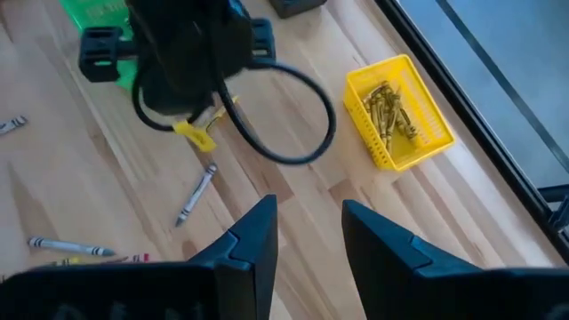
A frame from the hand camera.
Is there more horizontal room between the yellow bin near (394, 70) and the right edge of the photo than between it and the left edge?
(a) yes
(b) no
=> b
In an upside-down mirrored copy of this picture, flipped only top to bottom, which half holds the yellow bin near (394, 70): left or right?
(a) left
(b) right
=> b
